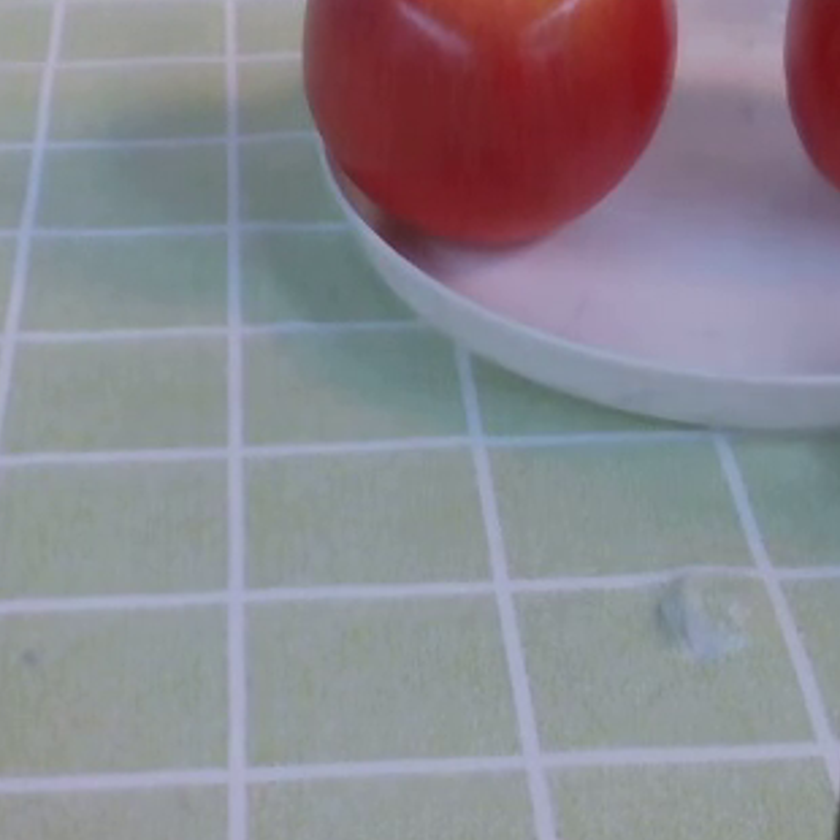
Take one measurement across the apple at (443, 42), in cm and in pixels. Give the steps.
Real span ≈ 7.7 cm
Edges: (304, 42), (676, 42)
Span in pixels = 676 - 304 = 372 px
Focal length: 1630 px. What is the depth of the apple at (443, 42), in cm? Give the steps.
Depth = focal length × real span / span in pixels = 1630 × 7.7 / 372 = 33.7 cm
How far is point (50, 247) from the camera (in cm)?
37.6
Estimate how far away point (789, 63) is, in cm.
37.0
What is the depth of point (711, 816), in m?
0.26
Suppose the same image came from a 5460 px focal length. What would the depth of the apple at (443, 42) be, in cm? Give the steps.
Depth = focal length × real span / span in pixels = 5460 × 7.7 / 372 = 113.0 cm
